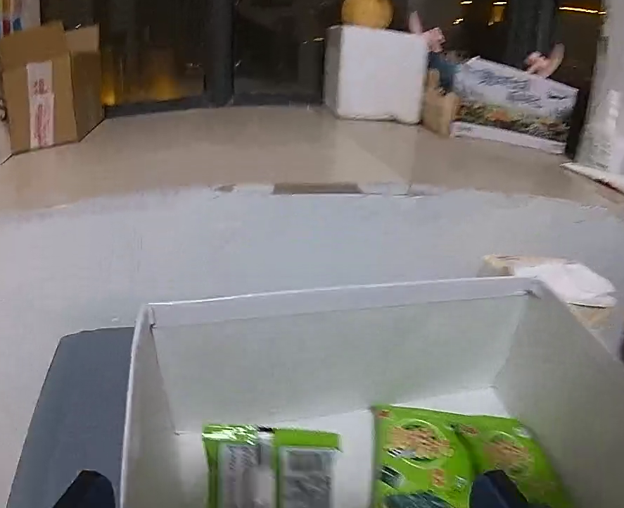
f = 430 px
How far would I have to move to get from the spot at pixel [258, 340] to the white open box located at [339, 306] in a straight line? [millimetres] Somewhere around 57 mm.
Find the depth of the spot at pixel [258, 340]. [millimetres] Its depth is about 275 mm.
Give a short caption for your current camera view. Packets in an open box near a window ledge
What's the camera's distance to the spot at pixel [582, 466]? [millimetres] Around 236 mm.
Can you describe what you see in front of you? An open box is in front of me with several snack-like packets lying inside it. Behind it is a wide ledge by dark windows, holding a cardboard box, a white block-shaped box and a printed carton. A few lights show through the glass.
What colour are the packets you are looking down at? The packets are mostly bright green.
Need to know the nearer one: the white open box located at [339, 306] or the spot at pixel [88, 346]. It looks like the white open box located at [339, 306] is nearer.
